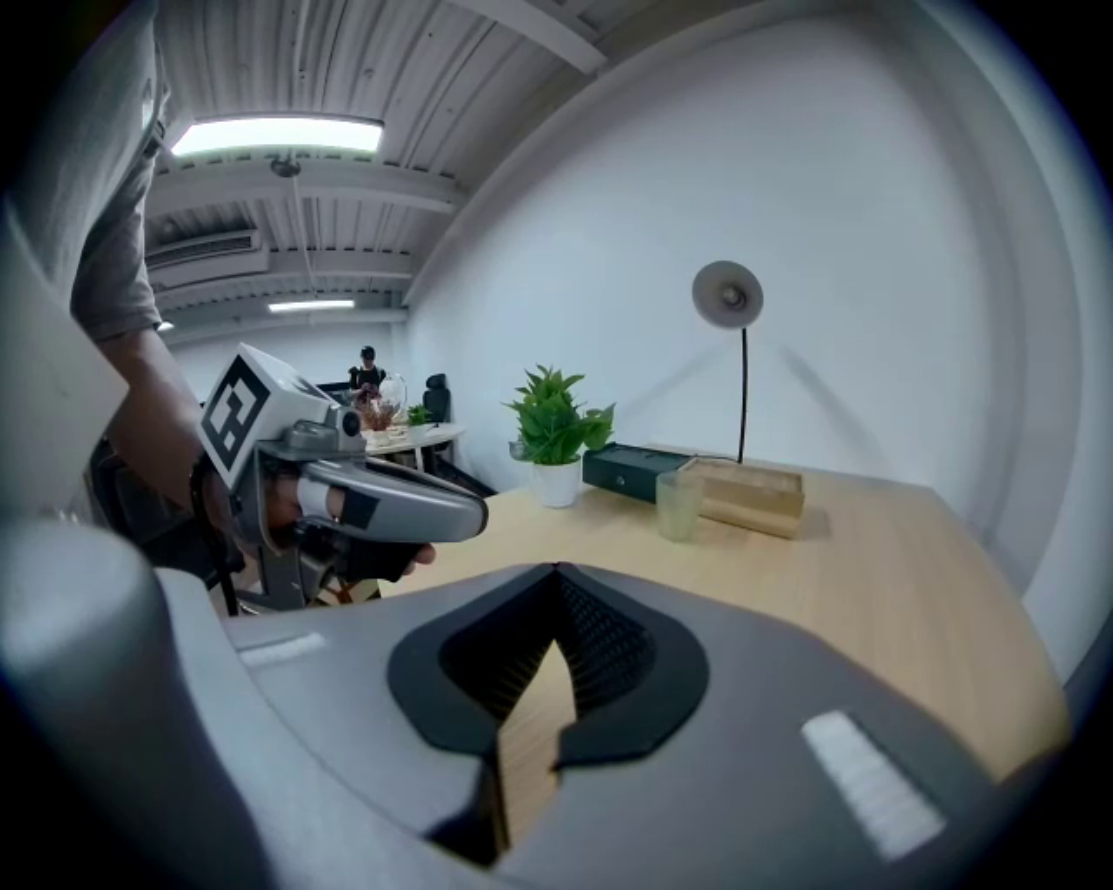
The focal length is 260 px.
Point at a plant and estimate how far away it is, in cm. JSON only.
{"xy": [553, 428], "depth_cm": 48.6}
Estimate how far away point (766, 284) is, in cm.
60.0
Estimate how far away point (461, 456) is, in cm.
259.0
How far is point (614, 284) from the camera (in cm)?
100.2
